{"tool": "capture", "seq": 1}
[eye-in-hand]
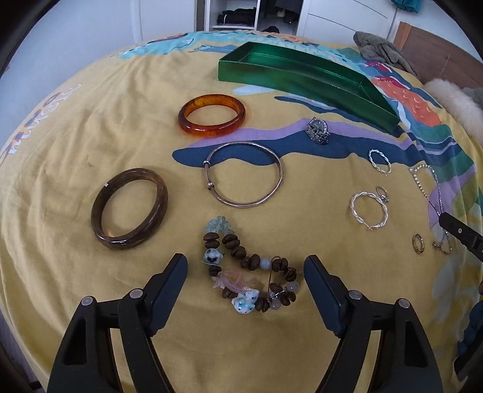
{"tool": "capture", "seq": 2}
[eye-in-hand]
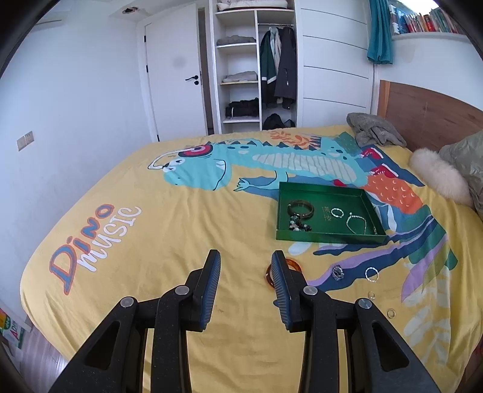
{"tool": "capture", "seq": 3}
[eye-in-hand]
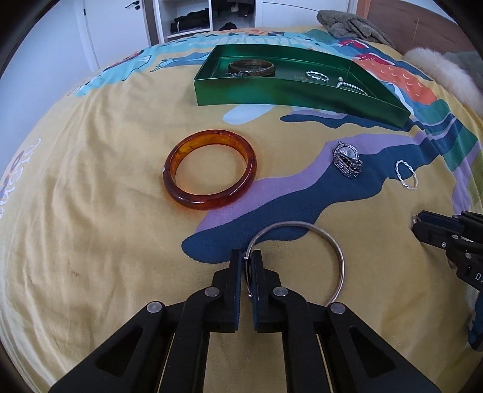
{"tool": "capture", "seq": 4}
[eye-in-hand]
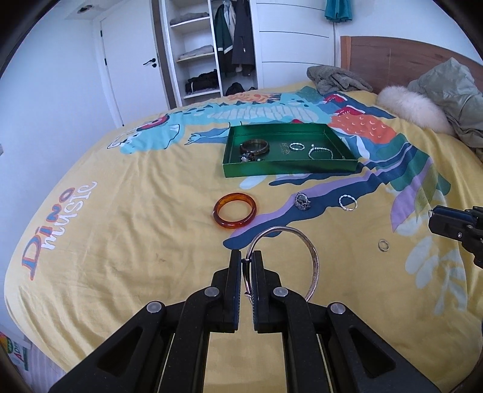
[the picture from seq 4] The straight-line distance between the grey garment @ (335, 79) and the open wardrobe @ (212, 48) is 118.4 cm.
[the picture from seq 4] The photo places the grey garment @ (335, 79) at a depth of 69.4 cm.
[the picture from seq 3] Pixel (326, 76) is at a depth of 25.4 cm.
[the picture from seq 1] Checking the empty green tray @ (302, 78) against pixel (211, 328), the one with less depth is pixel (211, 328).
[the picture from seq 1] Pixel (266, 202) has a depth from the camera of 14.3 cm.
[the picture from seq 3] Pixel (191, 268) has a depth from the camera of 10.9 cm.
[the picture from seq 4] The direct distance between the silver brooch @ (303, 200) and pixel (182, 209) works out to 22.1 cm.
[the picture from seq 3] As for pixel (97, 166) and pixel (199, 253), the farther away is pixel (97, 166).
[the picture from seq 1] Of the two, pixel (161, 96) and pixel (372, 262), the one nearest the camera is pixel (372, 262).
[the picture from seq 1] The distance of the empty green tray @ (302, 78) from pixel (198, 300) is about 27.7 cm.
